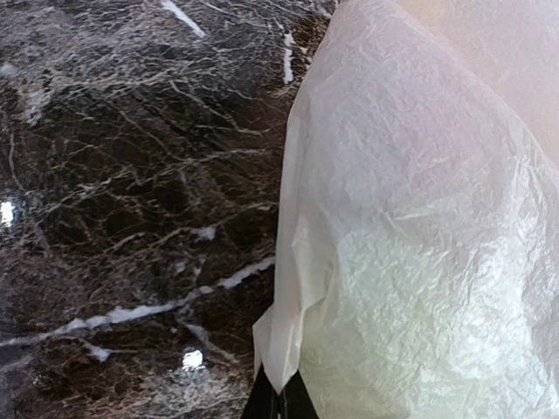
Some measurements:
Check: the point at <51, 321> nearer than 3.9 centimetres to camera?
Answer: No.
